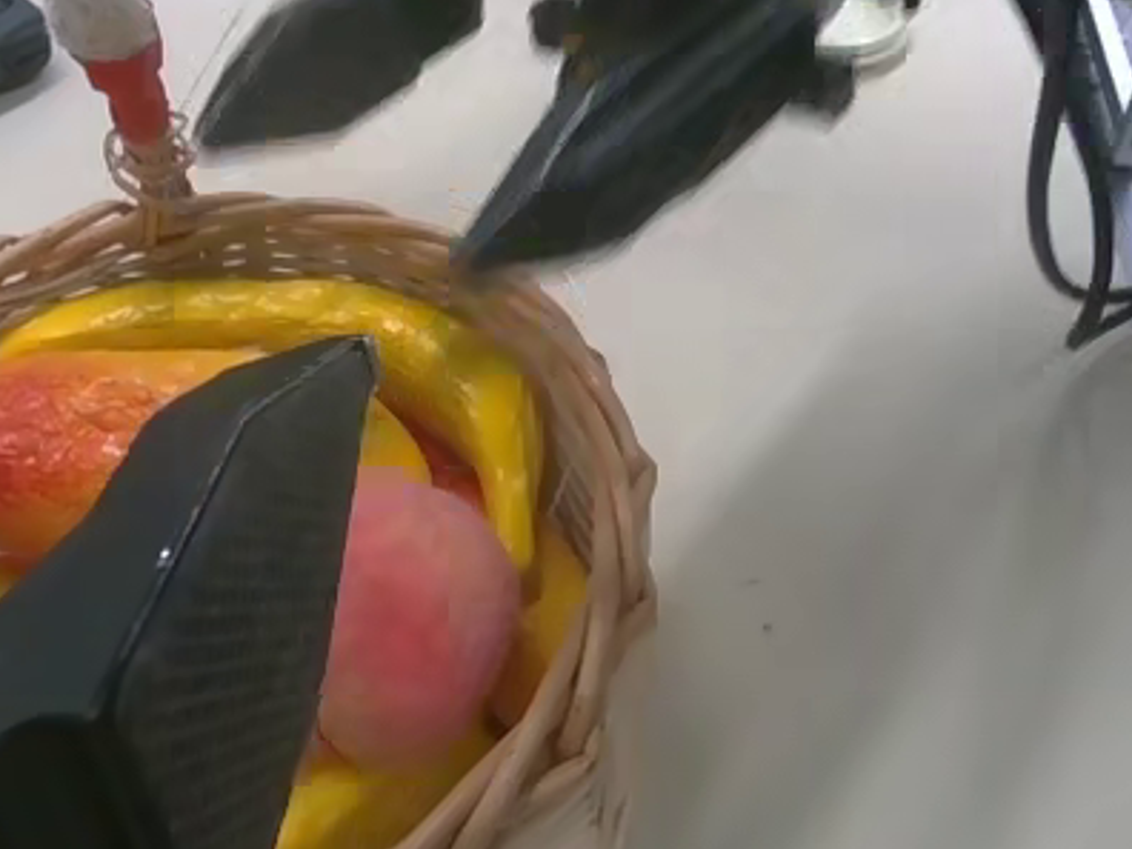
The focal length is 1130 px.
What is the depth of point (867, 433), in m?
0.366
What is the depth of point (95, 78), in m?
0.252
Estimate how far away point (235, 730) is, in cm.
6.8
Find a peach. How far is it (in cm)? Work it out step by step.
Location: (424, 618)
Endpoints: (401, 765), (446, 494)
Size in pixels = √((446 − 401)² + (765 − 494)²) = 275 px
Real size ≈ 5.5 cm
Depth = focal length × real size / size in pixels = 1130 × 5.5 / 275 = 22.6 cm
